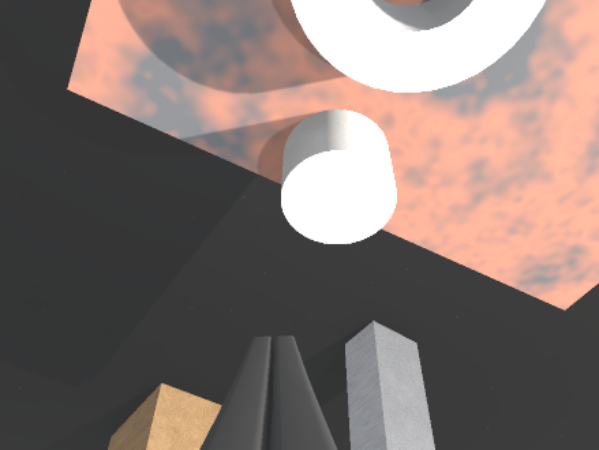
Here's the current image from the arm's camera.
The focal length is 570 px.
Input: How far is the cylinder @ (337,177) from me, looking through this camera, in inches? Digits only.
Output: 6.7
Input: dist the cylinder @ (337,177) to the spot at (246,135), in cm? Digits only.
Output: 3.8
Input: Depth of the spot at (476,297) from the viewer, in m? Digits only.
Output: 1.496
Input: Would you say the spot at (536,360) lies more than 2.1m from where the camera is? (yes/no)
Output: No.
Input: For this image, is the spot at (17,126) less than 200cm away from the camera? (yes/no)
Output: Yes.
